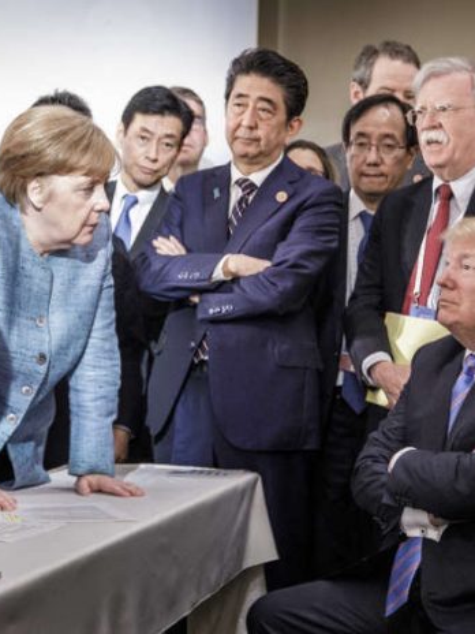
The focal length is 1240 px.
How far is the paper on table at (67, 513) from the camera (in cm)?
225.8
